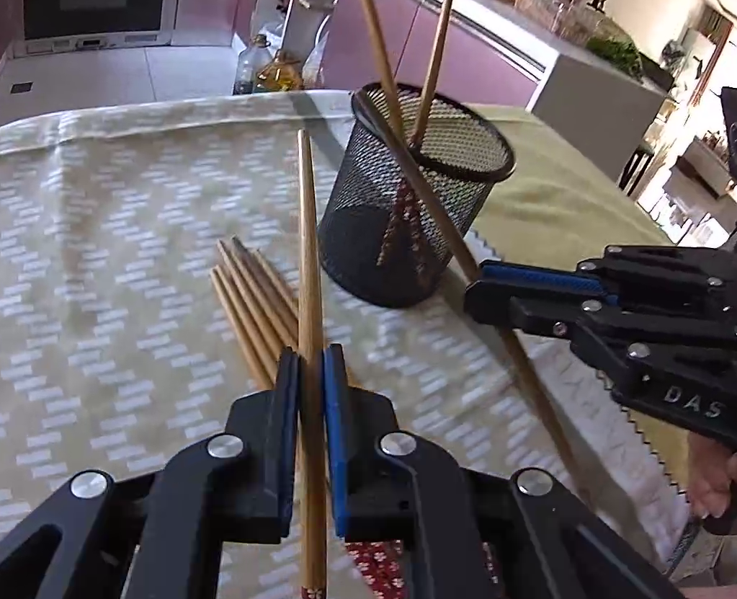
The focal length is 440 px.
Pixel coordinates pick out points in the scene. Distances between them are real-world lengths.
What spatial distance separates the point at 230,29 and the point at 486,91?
192.8 centimetres

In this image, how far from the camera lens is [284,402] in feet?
0.325

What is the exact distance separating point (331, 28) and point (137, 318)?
1443mm

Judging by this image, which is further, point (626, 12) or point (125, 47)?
point (626, 12)

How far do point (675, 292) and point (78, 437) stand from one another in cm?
26.1

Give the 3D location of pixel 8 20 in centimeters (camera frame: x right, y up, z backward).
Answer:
(-173.3, 132.9, -129.1)

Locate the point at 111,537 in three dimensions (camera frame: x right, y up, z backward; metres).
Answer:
(-0.043, -0.044, -0.061)

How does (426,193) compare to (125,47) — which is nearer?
(426,193)

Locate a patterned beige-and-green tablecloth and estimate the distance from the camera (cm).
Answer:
(75,226), 21.1 cm

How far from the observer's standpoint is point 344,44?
1.264 metres

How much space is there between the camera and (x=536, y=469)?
0.079 metres

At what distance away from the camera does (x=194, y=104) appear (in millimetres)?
300

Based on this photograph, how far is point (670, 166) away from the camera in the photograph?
13.807 feet

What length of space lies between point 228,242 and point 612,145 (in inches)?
43.61

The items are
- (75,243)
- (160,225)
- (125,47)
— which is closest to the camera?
(75,243)

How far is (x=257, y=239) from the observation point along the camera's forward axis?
0.260 m

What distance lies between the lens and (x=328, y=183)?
31.7 centimetres

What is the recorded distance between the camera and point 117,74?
1.645 meters
